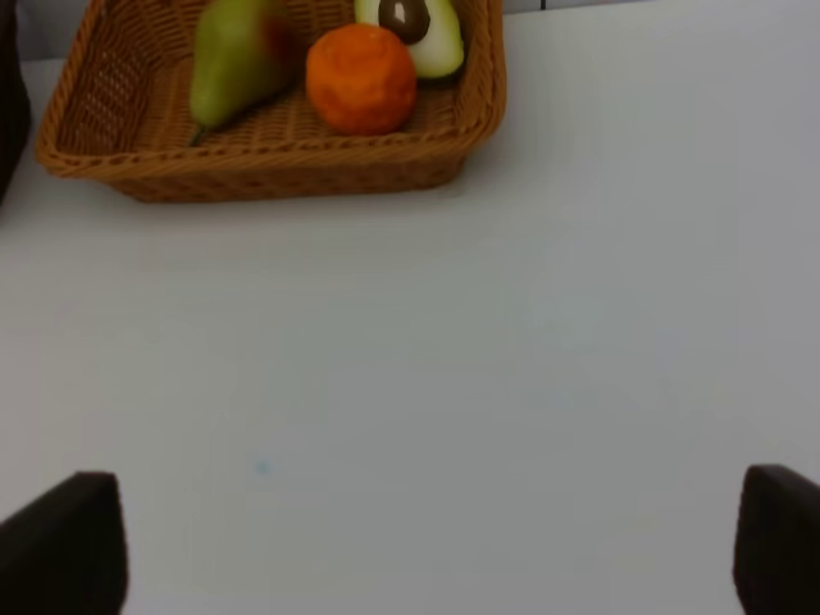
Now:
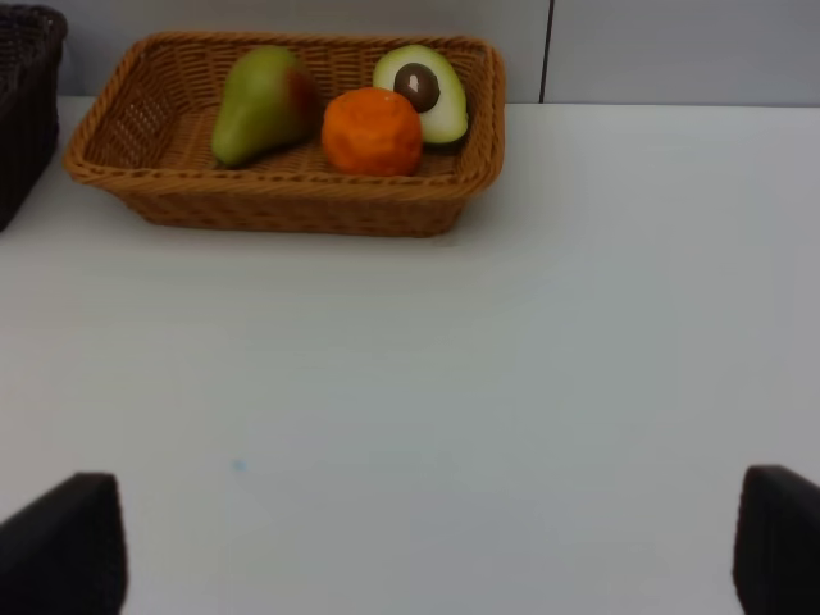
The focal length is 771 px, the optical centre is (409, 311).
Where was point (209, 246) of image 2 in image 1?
[204, 221]
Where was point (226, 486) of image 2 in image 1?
[252, 487]
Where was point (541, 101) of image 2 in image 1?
[543, 7]
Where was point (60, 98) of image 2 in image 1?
[25, 65]
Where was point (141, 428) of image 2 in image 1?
[160, 432]
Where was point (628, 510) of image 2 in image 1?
[666, 478]
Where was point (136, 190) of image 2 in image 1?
[117, 177]
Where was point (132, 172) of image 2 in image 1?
[110, 159]
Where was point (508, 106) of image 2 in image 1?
[506, 20]
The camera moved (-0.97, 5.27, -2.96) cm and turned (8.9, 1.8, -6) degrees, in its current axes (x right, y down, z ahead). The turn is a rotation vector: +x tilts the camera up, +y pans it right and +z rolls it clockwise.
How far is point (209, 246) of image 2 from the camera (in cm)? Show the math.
In image 1: (204, 221)
Lens distortion: small
Without the rotation = (204, 221) rotated by (-8.9, -1.8, 6) degrees = (184, 319)
Shift in y = 319 - 246 = 73 px
Pixels from centre = 319 - 311 = 8 px
Depth = (focal length × move down - pixels from centre × move ahead) / shift = (771 × 5.27 - 8 × (-2.96)) / 73 = (4063.17 - (-23.68)) / 73 = 4086.85 / 73 = 56.0 cm
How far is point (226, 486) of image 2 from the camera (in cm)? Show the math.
In image 1: (252, 487)
Lens distortion: small
Without the rotation = (252, 487) rotated by (-8.9, -1.8, 6) degrees = (193, 600)
Shift in y = 600 - 486 = 114 px
Pixels from centre = 600 - 311 = 289 px
Depth = (focal length × move down - pixels from centre × move ahead) / shift = (771 × 5.27 - 289 × (-2.96)) / 114 = (4063.17 - (-855.44)) / 114 = 4918.61 / 114 = 43.1 cm
